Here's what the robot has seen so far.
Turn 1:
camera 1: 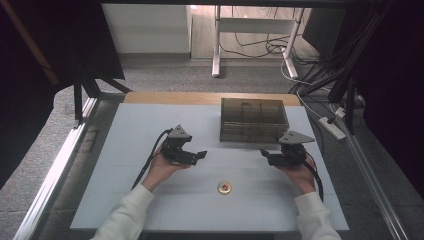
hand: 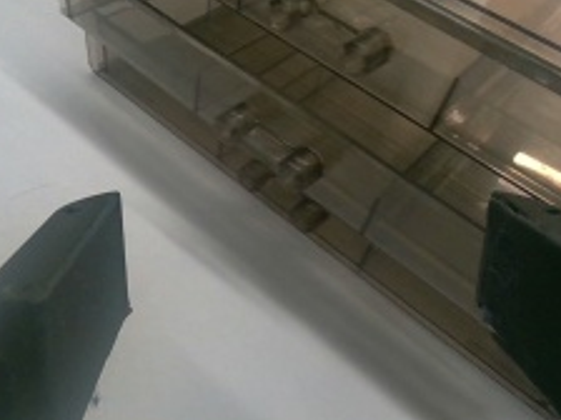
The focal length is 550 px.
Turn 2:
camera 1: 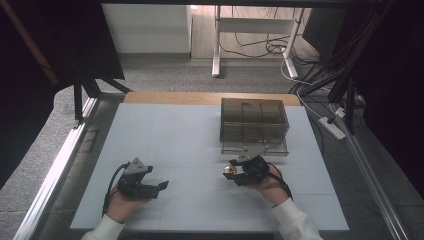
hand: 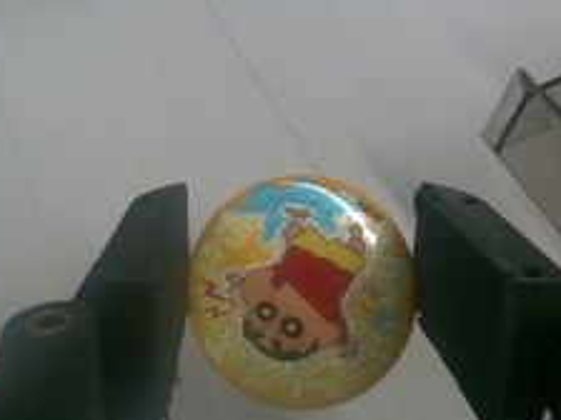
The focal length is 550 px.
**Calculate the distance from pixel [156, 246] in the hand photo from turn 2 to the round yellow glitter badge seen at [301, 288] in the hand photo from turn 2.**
They're about 2.4 centimeters apart.

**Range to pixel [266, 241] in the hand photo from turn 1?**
I'd estimate 20.6 centimeters.

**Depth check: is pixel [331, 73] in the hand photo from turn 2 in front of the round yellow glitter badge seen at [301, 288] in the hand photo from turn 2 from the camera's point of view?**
no

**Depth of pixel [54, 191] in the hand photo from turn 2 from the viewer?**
Roughly 18.2 centimeters from the viewpoint.

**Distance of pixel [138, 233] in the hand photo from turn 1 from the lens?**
Approximately 19.9 centimeters.

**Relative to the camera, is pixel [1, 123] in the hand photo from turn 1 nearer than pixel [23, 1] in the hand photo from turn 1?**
yes

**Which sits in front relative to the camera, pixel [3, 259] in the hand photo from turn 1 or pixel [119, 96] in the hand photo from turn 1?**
Pixel [3, 259] in the hand photo from turn 1 is in front.

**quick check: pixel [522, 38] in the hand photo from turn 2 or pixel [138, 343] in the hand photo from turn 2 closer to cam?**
Pixel [138, 343] in the hand photo from turn 2, I think.

